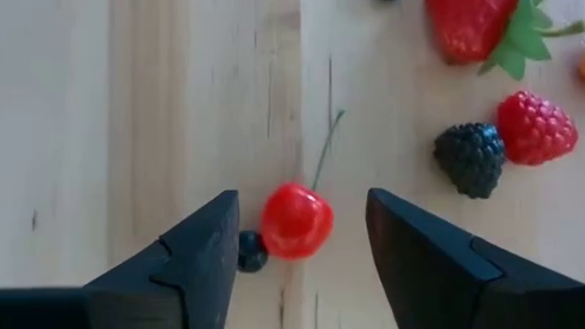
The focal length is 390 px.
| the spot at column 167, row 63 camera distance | 14.5 centimeters |
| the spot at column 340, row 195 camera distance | 14.6 centimeters |
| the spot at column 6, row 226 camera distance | 13.6 centimeters |
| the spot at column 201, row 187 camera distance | 14.3 centimeters |
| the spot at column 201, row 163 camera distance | 14.3 centimeters |
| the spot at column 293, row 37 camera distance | 14.9 centimeters |
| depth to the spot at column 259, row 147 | 14.5 centimeters |
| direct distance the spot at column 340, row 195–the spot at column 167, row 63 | 8.3 centimeters |
